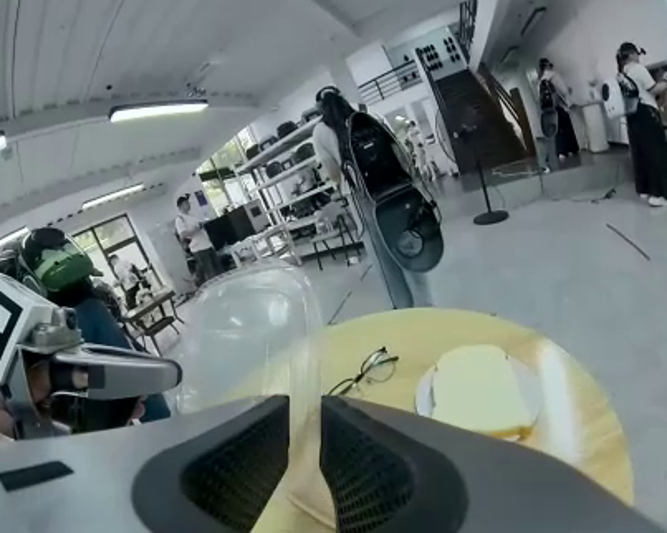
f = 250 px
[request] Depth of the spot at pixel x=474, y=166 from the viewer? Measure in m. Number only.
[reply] 4.24
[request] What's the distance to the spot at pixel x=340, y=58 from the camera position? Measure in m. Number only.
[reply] 2.93
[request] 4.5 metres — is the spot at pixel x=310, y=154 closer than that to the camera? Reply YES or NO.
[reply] YES
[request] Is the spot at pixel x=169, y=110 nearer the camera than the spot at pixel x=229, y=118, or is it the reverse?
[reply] spot at pixel x=169, y=110
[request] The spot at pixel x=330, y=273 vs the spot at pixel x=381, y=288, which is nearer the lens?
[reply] spot at pixel x=381, y=288
